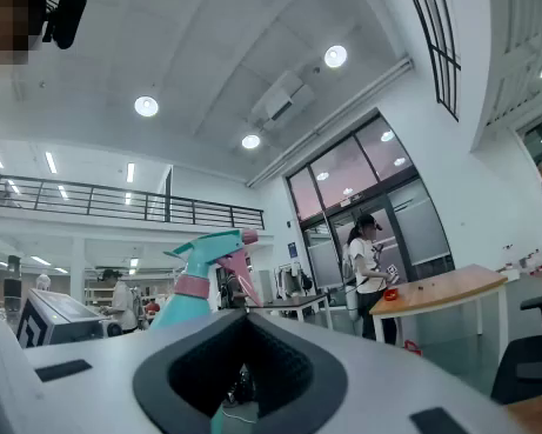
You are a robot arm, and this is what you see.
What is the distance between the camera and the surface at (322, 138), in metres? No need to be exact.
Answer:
4.41 metres
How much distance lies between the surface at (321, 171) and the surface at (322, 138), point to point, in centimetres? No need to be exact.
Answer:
87 centimetres
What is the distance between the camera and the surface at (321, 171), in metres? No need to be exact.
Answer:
4.73 metres
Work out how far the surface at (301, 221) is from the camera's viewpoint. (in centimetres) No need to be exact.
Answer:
482 centimetres
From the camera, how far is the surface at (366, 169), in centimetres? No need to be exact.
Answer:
391 centimetres
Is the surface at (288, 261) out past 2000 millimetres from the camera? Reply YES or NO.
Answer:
YES
